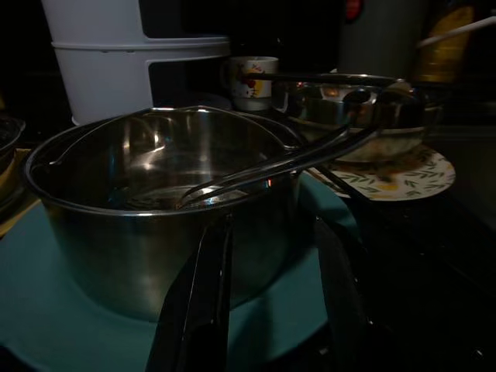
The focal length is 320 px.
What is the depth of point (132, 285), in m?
0.140
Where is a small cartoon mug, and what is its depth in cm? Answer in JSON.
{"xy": [250, 93], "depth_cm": 51.4}
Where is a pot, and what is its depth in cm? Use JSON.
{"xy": [116, 216], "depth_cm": 12.3}
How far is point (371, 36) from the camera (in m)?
0.468
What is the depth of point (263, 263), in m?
0.157
